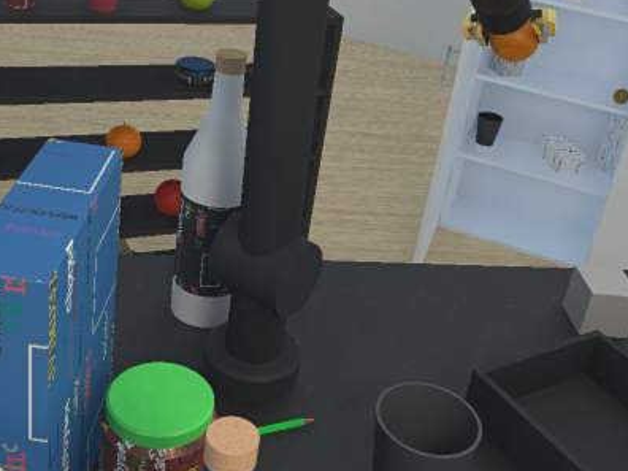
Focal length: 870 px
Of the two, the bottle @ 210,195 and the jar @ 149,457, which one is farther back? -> the bottle
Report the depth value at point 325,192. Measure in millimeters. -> 2811mm
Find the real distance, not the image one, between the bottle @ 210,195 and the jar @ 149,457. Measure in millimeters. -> 310mm
